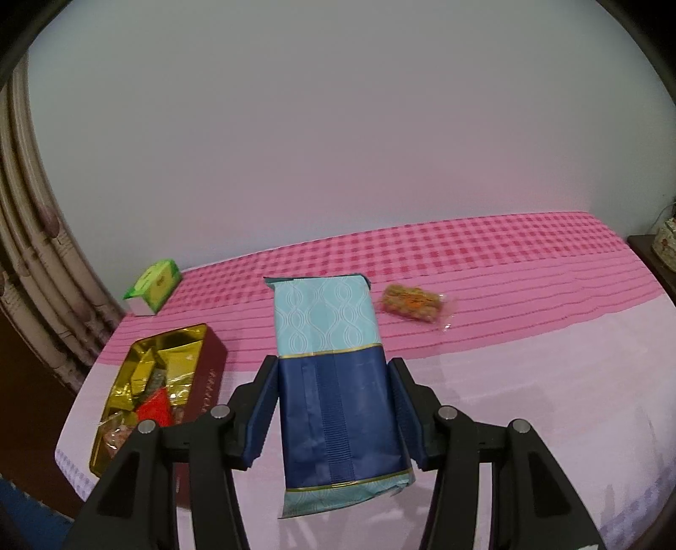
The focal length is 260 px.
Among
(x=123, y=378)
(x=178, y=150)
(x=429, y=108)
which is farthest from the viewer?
(x=178, y=150)

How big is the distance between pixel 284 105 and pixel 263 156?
0.341 feet

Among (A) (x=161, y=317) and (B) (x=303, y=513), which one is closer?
(B) (x=303, y=513)

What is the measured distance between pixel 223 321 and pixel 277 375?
322 mm

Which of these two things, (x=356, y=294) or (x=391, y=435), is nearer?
(x=391, y=435)

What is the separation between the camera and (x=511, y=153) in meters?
0.343

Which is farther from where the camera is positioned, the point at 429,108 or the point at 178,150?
the point at 178,150

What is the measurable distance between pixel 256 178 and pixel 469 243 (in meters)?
0.395

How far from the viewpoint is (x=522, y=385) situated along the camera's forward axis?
0.621ft

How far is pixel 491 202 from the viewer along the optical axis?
0.412 metres

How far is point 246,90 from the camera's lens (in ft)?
1.071

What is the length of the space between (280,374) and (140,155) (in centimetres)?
60.7

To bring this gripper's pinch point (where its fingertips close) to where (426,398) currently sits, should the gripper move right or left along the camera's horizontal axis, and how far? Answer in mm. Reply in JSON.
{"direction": "right", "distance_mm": 32}

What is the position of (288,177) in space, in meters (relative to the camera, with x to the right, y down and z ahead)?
(-0.080, -0.208, 0.437)

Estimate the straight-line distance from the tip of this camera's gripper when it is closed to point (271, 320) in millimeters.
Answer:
245

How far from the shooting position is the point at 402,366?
0.100m

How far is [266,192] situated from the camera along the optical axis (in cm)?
45.9

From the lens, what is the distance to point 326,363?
0.107 meters

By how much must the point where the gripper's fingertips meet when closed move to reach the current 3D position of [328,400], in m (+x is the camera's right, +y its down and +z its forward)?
(-0.001, 0.009, -0.033)

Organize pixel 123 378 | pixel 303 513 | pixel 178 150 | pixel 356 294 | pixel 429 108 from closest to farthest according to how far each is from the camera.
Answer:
pixel 303 513
pixel 356 294
pixel 123 378
pixel 429 108
pixel 178 150

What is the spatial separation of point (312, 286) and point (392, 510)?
0.183 meters

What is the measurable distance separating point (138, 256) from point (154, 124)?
1.288ft

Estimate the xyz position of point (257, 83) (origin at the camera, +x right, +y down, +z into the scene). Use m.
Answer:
(-0.126, -0.350, 0.320)

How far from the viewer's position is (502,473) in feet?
0.164

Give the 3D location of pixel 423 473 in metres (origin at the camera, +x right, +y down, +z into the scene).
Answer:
(0.073, 0.147, 0.164)

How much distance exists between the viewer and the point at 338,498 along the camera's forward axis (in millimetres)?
74

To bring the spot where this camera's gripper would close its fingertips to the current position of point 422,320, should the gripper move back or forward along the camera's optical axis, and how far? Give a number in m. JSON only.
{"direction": "forward", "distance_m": 0.157}
